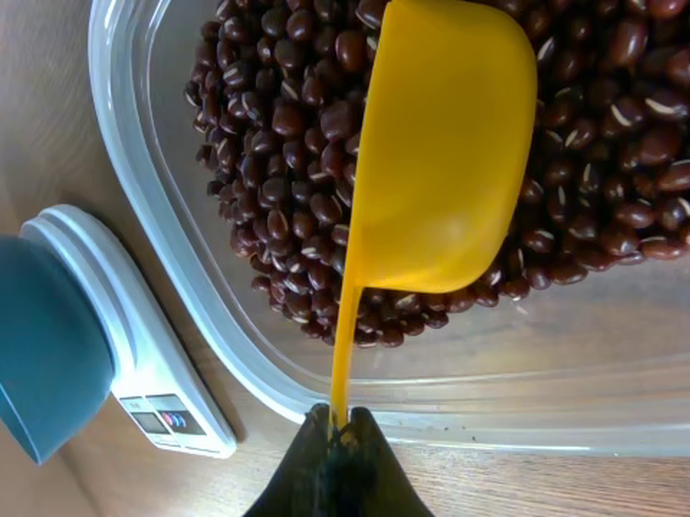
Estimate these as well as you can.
Prompt: Can you estimate how far the scoop @ (444, 158) is from the tub @ (538, 374)? (in cm)
Response: approx. 10.4 centimeters

Prompt: Please report the distance between the lens and the point at (650, 206). (in cm)
Response: approx. 8.5 centimeters

Prompt: Which is nearer in depth, the tub @ (538, 374) or the beans @ (272, 158)?
Response: the beans

Prompt: From where this photo was taken, how far away is the scoop @ (444, 158)? (in cm)
Response: approx. 8.6 centimeters

Prompt: closer to camera: the point at (17, 52) or the point at (39, 345)?
Response: the point at (39, 345)

Prompt: What is the depth value of the point at (176, 26)? (in cm)
Response: approx. 10.9 centimeters

Prompt: What depth does the camera see the point at (230, 150) at? (in cm)
Response: approx. 12.1 centimeters

Prompt: Let me check the distance from the beans @ (272, 158) to the point at (233, 138). (in cm)
Response: approx. 1.2 centimeters

